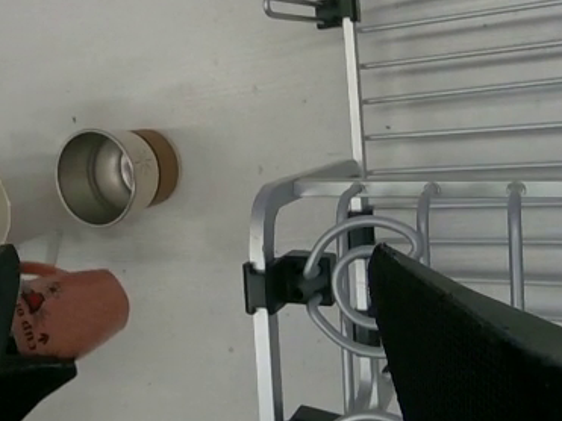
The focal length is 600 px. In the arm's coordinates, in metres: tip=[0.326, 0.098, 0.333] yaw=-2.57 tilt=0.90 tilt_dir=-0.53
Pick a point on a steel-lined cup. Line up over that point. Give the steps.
Steel-lined cup: at (106, 177)
Where the gripper would land: (329, 180)
Gap right in the image ≈ -0.247 m
Gap up in the image ≈ -0.033 m
Image right, in the arm's axes = (cos(yaw), sin(yaw)) = (cos(-2.57), sin(-2.57)) = (-0.841, -0.541)
Image up, in the arm's axes = (-sin(yaw), cos(yaw)) = (0.541, -0.841)
Move = gap right × image right + gap up × image up = -0.247 × (-0.841, -0.541) + (-0.033) × (0.541, -0.841) = (0.190, 0.161) m
Goal = tip + move = (0.326, 0.098) + (0.190, 0.161) = (0.516, 0.259) m
Distance to move = √(0.190² + 0.161²) = 0.249 m
Lined up before the move (within 0.02 m)? 0.249 ≥ 0.02, so no
